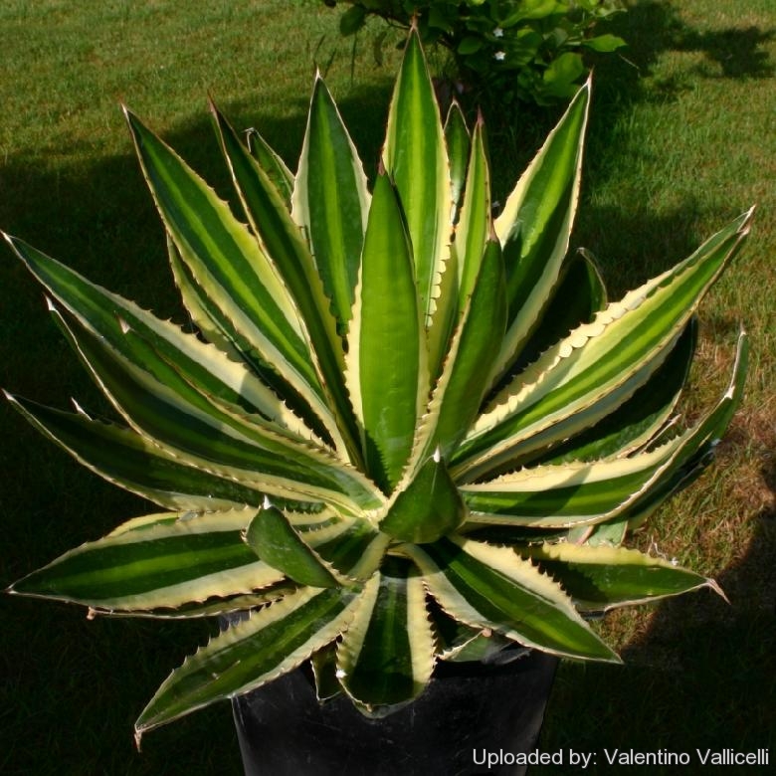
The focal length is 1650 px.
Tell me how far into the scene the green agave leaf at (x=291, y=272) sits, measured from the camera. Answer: 130.2 centimetres
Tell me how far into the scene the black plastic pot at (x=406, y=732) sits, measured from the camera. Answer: 124.5 centimetres
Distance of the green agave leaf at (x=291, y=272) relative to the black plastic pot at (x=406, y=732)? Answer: 36.7 centimetres
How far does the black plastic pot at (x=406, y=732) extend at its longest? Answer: 23.4 centimetres
